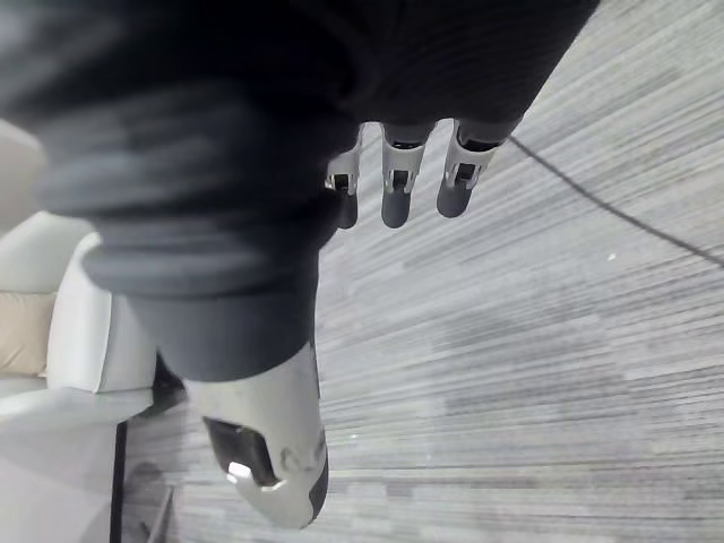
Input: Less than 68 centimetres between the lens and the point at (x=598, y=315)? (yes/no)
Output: yes
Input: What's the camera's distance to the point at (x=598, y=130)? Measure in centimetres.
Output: 56
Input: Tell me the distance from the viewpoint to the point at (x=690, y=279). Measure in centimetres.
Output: 45
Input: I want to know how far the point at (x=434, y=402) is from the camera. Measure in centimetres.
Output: 67
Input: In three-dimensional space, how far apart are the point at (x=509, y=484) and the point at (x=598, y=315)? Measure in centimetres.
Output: 31
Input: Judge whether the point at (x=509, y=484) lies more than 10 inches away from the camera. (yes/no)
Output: yes
